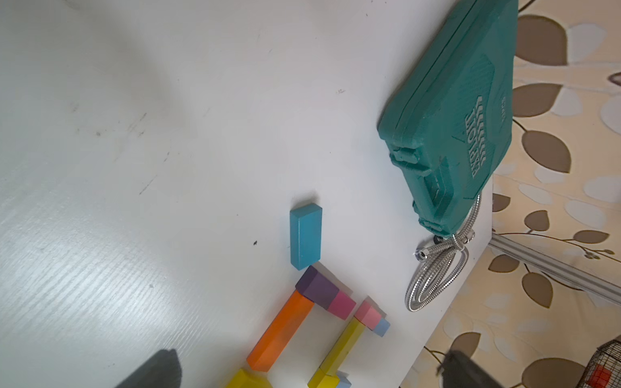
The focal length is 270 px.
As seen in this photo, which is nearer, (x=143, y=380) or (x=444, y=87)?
(x=143, y=380)

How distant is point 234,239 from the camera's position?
0.225 metres

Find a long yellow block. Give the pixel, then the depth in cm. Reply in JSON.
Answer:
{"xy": [340, 348], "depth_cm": 39.3}

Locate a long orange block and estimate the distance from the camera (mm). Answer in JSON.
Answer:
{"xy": [280, 334], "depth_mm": 286}

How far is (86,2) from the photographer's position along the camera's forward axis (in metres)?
0.131

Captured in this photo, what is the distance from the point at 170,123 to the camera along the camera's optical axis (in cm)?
16.8

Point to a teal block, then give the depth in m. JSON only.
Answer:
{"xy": [304, 237], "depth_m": 0.258}

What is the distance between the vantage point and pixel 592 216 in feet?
1.858

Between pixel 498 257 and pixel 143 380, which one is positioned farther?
pixel 498 257

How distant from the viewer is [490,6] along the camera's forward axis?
27.5 cm

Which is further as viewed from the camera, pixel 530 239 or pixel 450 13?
pixel 530 239

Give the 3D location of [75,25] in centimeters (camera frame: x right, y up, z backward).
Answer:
(-11.0, 7.3, -13.1)

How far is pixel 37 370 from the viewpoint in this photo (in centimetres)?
16.2

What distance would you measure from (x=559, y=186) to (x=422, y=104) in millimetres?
519

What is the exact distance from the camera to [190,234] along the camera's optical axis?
0.651 feet

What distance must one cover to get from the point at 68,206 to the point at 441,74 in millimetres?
308

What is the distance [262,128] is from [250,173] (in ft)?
0.112

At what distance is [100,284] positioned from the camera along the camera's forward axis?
170 millimetres

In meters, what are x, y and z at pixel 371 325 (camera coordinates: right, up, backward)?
(0.098, -0.200, -0.424)

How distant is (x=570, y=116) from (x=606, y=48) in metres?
0.118
